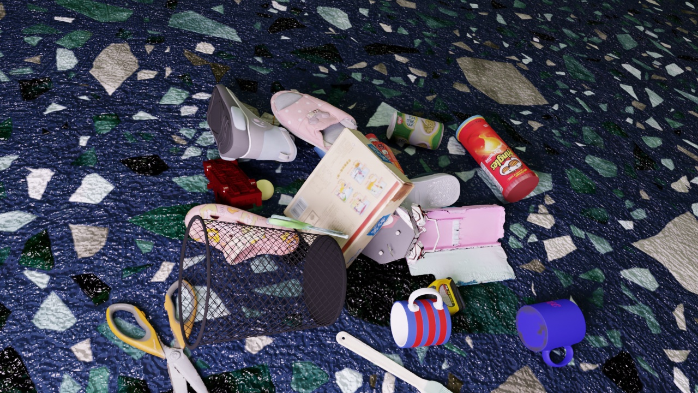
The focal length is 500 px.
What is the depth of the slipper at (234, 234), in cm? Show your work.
Opposite edges: (187, 212), (294, 250)
Physical span across the line of sight ≈ 19.2 cm
Apparent span = √((294 − 187)² + (250 − 212)²) = 114 px
Distance = focal length × physical span ÷ apparent span = 500 × 19.2 ÷ 114 = 84.2 cm
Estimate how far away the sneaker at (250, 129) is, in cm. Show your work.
Opposite edges: (210, 99), (294, 159)
Physical span across the line of sight ≈ 21.5 cm
Apparent span = √((294 − 210)² + (159 − 99)²) = 103 px
Distance = focal length × physical span ÷ apparent span = 500 × 21.5 ÷ 103 = 104.4 cm
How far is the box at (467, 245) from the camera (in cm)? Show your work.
Opposite edges: (406, 256), (506, 256)
Physical span across the line of sight ≈ 19.7 cm
Apparent span = 506 − 406 = 100 px
Distance = focal length × physical span ÷ apparent span = 500 × 19.7 ÷ 100 = 98.5 cm
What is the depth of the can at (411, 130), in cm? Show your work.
Opposite edges: (388, 126), (441, 140)
Physical span across the line of sight ≈ 13.1 cm
Apparent span = √((441 − 388)² + (140 − 126)²) = 55 px
Distance = focal length × physical span ÷ apparent span = 500 × 13.1 ÷ 55 = 119.1 cm
